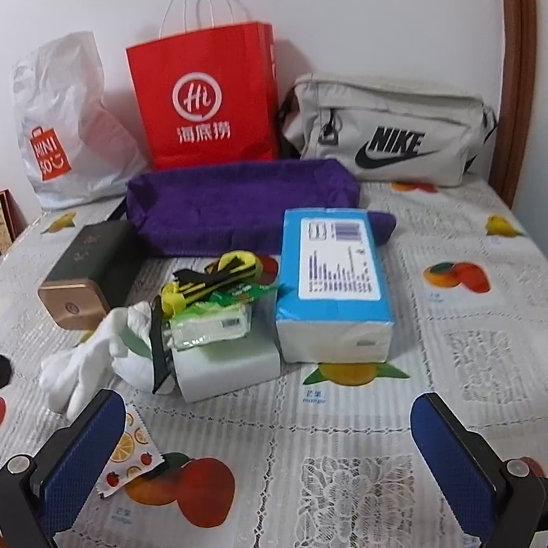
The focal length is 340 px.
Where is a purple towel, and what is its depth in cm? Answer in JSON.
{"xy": [211, 211], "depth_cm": 47.9}
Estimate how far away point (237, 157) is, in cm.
54.4
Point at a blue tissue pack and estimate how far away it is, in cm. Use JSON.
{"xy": [332, 306], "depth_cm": 24.9}
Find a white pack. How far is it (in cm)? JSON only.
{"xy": [387, 130], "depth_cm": 46.3}
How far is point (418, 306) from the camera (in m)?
0.315
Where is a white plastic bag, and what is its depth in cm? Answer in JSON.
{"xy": [80, 155], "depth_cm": 47.6}
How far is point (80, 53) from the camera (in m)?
0.381
